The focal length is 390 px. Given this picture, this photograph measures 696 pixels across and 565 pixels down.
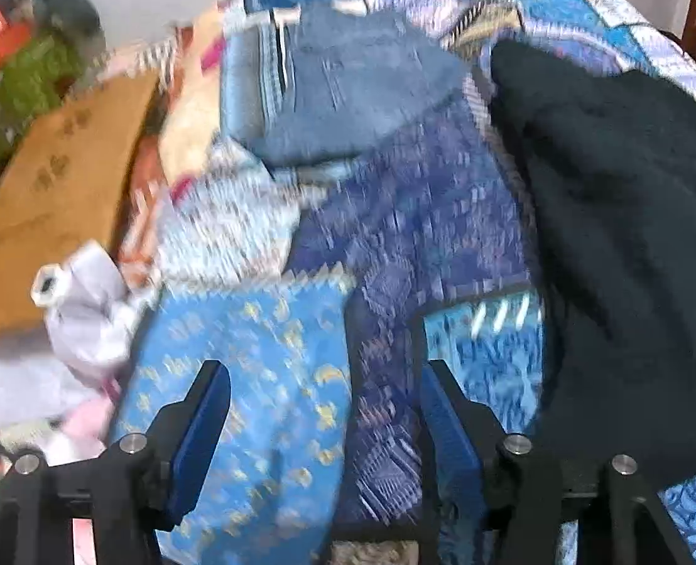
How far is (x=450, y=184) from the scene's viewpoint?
0.22 meters

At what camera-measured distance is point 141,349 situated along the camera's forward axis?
0.26 m

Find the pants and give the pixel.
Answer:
(654, 256)

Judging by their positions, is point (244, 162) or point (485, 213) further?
point (244, 162)

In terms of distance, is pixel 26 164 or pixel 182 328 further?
pixel 26 164

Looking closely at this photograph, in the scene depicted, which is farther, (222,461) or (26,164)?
(26,164)

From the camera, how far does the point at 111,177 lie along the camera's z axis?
413 millimetres

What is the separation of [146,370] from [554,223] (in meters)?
0.28

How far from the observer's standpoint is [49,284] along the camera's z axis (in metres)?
0.32

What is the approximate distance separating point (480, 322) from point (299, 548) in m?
0.12

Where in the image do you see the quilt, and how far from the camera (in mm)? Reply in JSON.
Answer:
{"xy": [259, 418], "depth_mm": 209}

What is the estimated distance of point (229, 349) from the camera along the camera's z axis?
0.25 m

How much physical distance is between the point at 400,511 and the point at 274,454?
8.5cm

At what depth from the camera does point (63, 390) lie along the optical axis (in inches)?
14.08

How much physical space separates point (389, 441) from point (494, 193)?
0.14 meters

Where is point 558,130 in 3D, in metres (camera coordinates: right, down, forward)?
(0.097, -0.068, 0.148)

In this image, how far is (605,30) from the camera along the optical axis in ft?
1.33

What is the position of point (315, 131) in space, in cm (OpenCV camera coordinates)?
(-3.1, -15.2, 36.7)

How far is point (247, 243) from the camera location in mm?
303
